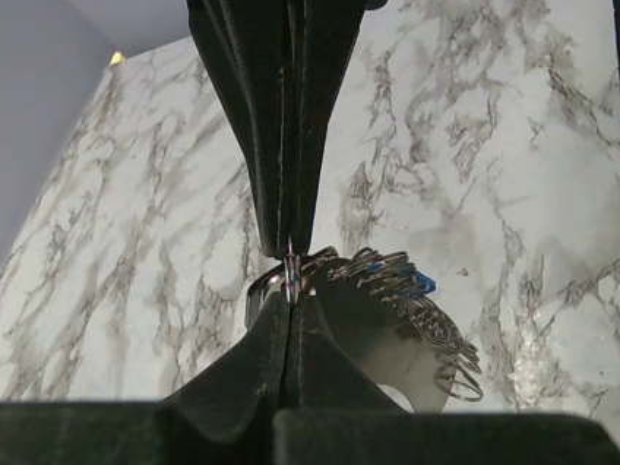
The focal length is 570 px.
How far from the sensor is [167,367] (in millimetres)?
490

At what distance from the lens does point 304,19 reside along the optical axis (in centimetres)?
12.2

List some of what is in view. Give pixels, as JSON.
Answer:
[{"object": "keyring", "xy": [397, 297]}]

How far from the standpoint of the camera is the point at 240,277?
0.507 metres

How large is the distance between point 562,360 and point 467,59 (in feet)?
0.970

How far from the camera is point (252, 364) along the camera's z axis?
9.7cm

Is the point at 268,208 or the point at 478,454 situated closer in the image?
the point at 478,454

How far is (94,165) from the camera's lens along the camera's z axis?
2.468 ft

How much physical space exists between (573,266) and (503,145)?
0.122 metres

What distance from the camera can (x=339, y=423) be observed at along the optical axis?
0.034 meters

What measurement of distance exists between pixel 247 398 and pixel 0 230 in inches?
30.56

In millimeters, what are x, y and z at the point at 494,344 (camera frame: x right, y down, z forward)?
(118, 71, 361)

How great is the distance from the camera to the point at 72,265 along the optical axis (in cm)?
64.9

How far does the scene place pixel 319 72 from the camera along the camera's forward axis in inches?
4.98

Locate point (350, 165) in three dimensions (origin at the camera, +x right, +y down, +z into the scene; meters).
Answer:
(0.036, -0.060, 0.516)

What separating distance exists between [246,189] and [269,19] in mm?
452

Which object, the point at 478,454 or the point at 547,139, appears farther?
the point at 547,139
